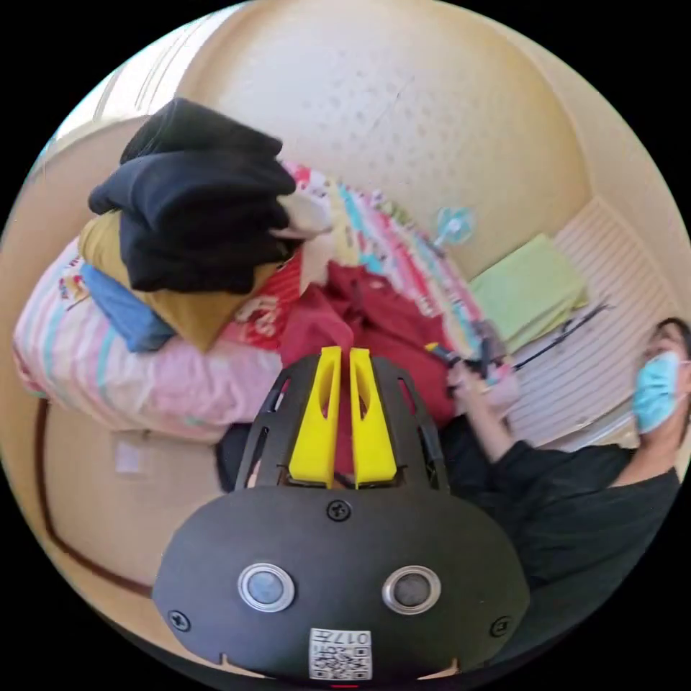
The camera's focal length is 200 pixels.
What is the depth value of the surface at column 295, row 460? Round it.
6 centimetres
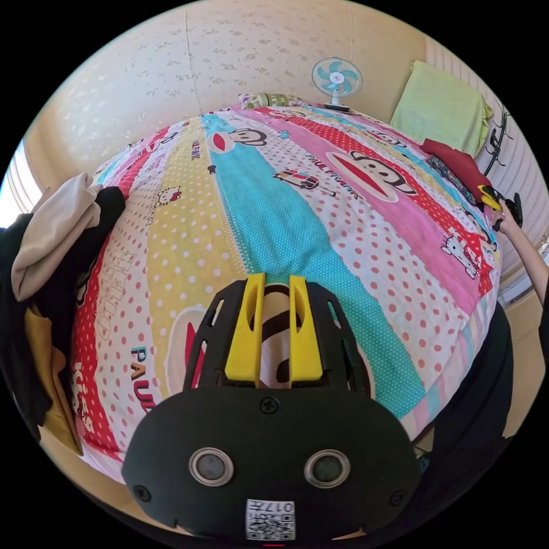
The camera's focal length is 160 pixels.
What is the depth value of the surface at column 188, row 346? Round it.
13 centimetres
